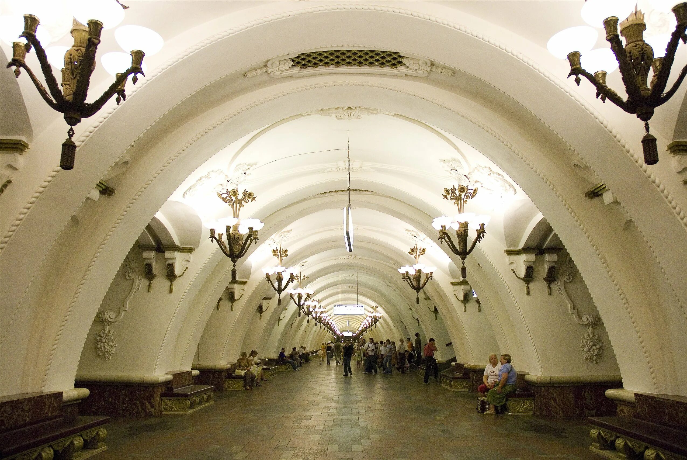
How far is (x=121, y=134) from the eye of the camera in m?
4.08

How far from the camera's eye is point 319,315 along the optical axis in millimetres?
26344

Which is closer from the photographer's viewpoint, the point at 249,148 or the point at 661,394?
the point at 661,394

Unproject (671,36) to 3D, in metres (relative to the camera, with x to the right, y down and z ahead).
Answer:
(1.58, -0.93, 2.24)

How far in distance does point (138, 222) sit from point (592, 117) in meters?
4.83

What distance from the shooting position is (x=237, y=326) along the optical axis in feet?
41.4

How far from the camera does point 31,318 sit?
4.80 meters

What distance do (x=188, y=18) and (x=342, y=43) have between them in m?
1.29

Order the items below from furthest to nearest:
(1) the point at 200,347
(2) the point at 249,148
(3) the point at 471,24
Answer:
(1) the point at 200,347
(2) the point at 249,148
(3) the point at 471,24

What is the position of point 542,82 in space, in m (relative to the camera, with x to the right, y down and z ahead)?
(1.64, -1.22, 3.84)

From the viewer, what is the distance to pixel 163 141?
5.04 m

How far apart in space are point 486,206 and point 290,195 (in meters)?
3.50

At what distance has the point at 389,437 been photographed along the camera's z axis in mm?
5938

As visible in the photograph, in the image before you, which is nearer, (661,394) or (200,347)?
(661,394)

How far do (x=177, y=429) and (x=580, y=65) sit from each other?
20.9 ft

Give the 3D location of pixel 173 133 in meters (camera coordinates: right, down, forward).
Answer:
(-1.83, -1.04, 5.03)

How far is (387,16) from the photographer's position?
3.72m

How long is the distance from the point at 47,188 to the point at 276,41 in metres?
2.23

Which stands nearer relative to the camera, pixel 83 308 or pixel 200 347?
pixel 83 308

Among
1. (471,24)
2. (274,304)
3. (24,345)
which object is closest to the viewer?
(471,24)

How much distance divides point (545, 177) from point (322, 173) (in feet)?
14.4

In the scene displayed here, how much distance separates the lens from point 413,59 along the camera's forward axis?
4.53 m

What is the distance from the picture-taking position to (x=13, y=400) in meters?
4.24
